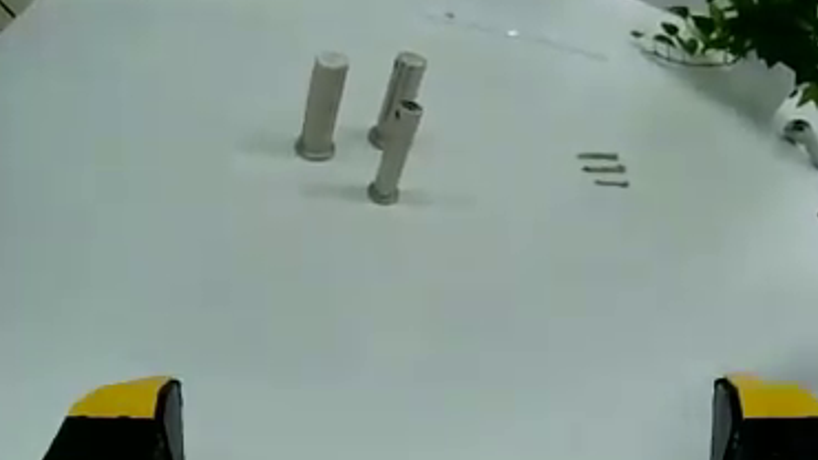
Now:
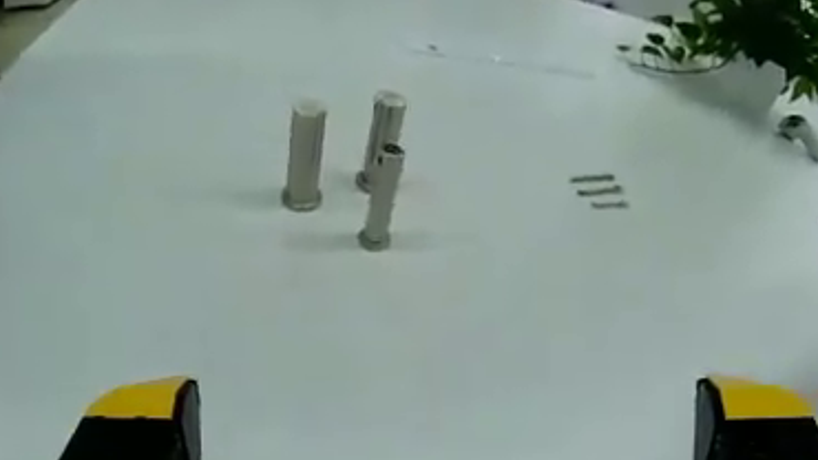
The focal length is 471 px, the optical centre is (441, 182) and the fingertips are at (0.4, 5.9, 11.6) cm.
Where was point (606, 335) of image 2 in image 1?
[606, 311]
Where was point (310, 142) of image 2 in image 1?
[329, 94]
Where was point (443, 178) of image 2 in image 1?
[455, 139]
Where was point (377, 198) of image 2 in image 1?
[390, 154]
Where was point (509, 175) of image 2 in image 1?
[519, 145]
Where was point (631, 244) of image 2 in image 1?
[633, 225]
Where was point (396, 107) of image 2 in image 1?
[416, 67]
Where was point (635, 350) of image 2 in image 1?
[634, 330]
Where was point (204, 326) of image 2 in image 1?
[210, 269]
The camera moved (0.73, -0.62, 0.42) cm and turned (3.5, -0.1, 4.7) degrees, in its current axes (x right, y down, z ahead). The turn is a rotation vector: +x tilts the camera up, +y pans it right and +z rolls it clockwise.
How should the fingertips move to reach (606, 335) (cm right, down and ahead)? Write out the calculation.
Same point in image 1: (606, 311)
Lens distortion: too large to triangulate
Depth by eye ~ 25.6 cm
Right of the camera ~ 9.8 cm
Down from the camera ~ 9.0 cm
Offset = (right, down, depth) - fingertips = (9.8, 9.0, 25.6) - (0.4, 5.9, 11.6) = (9.4, 3.1, 14.0) cm
Would the fingertips close on that exact spot? no
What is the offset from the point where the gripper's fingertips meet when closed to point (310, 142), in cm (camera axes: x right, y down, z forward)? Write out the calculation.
Same point in image 1: (329, 94)
Lens distortion: small
Corrected for the turn = (329, 94) rotated by (-3.5, 0.1, -4.7) degrees = (325, 133)
Parallax in x = 325 - 310 = 15 px
Pixels from centre = 325 - 441 = -116 px
Depth = (focal length * move right - pixels from centre * move ahead) / parallax = (471 * 0.73 - (-116) * 0.42) / 15 = (343.83 - (-48.72)) / 15 = 392.55 / 15 = 26.2 cm
Right of the camera ~ -7.5 cm
Down from the camera ~ -2.3 cm
Offset = (right, down, depth) - fingertips = (-7.5, -2.3, 26.2) - (0.4, 5.9, 11.6) = (-7.9, -8.2, 14.6) cm
Would the fingertips close on that exact spot? no
